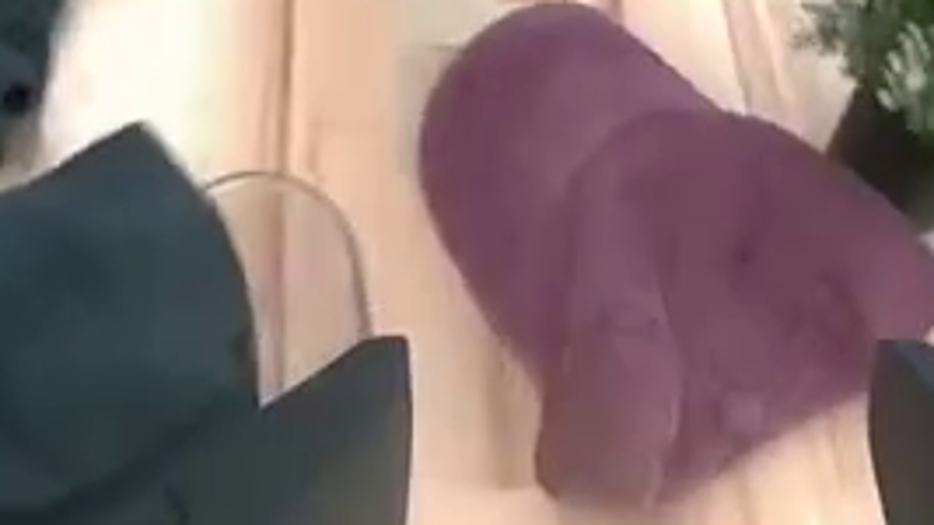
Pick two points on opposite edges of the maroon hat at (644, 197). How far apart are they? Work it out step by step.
Actual span ≈ 19.9 cm
Edge pixels: (538, 5), (779, 439)
Apparent span = √((779 - 538)² + (439 - 5)²) = 496 px
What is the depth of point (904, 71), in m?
0.381
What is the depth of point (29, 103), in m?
0.419
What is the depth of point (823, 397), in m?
0.437
